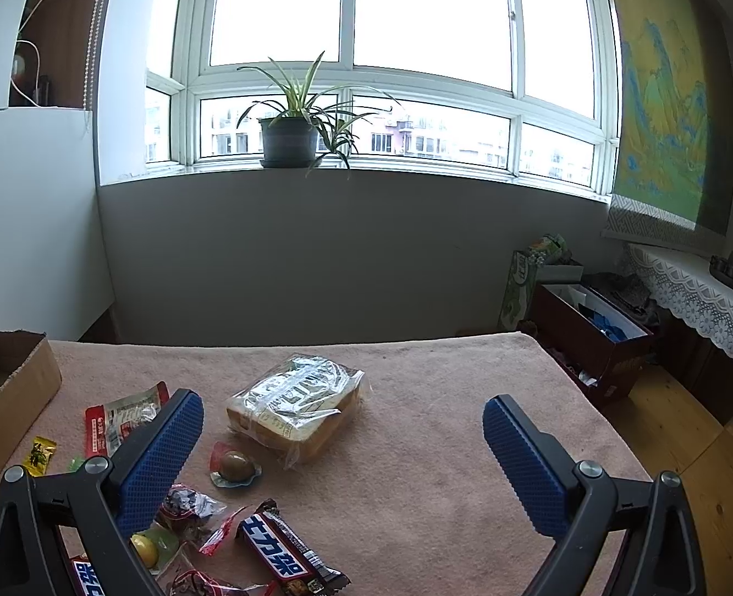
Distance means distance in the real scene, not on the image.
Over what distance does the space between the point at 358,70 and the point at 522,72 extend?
34.37 inches

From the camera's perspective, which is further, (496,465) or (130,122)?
(130,122)

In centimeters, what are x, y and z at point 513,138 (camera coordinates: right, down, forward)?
(77.0, -81.4, 149.4)

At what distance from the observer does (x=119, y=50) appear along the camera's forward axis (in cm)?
53.8

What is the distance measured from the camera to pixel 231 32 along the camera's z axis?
1076 millimetres

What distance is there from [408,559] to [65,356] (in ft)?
1.50

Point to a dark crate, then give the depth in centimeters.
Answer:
(592, 335), 60.6 centimeters

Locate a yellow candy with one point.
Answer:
(40, 454)

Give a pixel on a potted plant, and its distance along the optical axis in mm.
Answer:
(290, 137), 685 mm

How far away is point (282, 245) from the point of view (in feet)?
2.53

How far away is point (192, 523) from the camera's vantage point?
0.520 ft

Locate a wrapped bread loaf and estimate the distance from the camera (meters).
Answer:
[298, 402], 0.261 meters

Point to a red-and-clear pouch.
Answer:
[122, 418]

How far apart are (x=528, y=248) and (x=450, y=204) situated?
0.27 m

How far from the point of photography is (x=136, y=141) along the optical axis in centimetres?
77.1

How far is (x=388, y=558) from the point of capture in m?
0.17

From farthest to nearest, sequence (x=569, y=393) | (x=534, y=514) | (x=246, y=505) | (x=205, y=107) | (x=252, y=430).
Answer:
(x=205, y=107) > (x=569, y=393) > (x=252, y=430) > (x=246, y=505) > (x=534, y=514)

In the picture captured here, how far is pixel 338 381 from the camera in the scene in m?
0.29

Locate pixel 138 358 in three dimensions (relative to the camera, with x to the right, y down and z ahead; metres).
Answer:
(-0.276, 0.075, 0.341)

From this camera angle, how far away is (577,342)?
2.138 feet

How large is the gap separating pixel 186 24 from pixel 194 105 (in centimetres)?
41.8

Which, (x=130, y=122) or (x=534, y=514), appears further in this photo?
(x=130, y=122)
